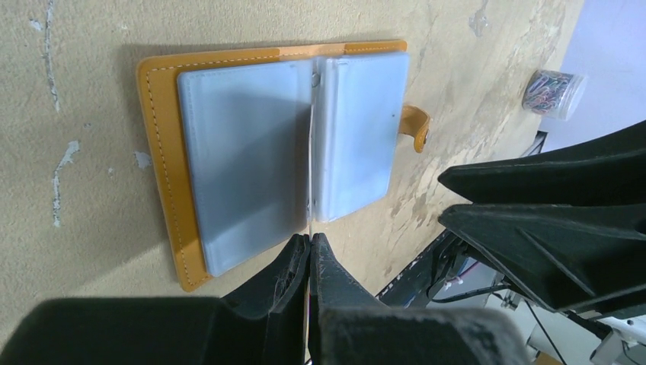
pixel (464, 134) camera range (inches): 13.3
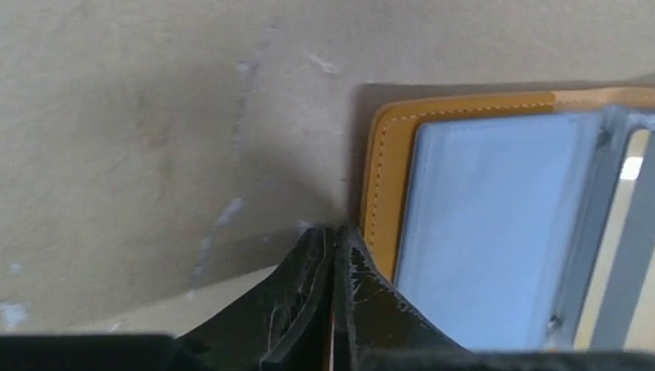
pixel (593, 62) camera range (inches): 6.2
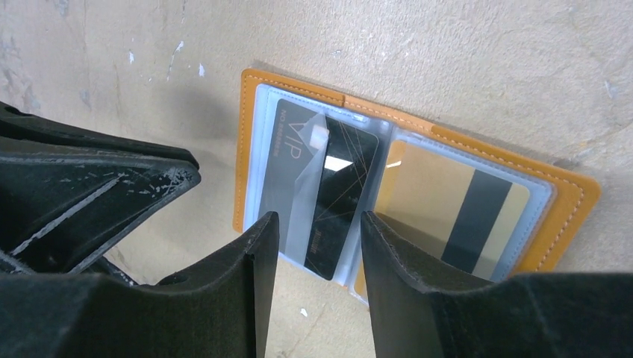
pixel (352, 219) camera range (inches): 6.1
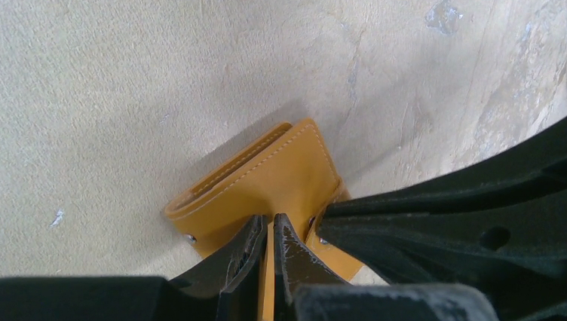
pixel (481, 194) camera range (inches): 4.6
